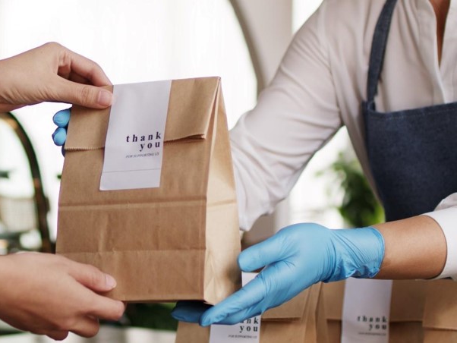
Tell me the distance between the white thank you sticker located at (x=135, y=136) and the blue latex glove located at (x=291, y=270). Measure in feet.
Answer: 0.7
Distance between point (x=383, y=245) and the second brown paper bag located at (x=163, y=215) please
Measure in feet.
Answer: 0.9
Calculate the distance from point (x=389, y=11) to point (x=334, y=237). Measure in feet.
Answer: 1.4
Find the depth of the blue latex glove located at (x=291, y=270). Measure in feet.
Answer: 4.0
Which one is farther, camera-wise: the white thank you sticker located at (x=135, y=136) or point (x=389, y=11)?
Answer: point (x=389, y=11)
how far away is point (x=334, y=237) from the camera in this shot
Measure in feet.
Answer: 4.1
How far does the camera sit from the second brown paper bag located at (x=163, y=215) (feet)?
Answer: 3.9
